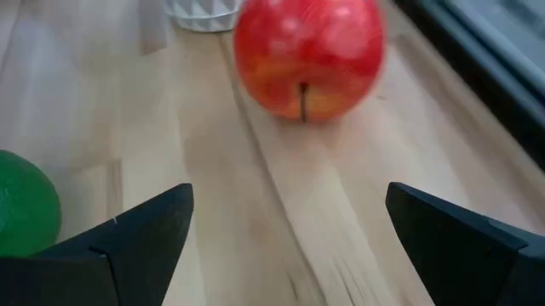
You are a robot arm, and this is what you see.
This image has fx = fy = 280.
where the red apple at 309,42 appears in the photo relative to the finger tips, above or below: above
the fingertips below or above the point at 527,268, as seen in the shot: above
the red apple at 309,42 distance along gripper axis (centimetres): 4.9
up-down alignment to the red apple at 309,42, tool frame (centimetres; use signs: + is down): -5.9
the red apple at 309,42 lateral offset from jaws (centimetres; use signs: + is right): 0.7
